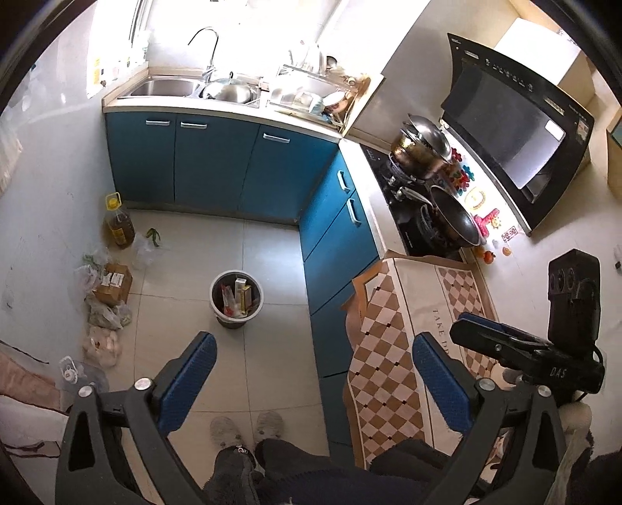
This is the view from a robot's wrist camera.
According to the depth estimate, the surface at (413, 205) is 97.1 cm from the camera.
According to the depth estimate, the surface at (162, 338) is 96.5 cm from the camera.
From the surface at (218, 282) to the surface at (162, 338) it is 43.7 cm.
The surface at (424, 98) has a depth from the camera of 90.7 cm.
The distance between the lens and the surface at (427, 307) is 67.2 cm.
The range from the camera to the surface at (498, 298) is 78.1 cm.
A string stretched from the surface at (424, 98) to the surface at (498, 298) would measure 104.4 cm.
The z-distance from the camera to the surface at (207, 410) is 87.3 cm.
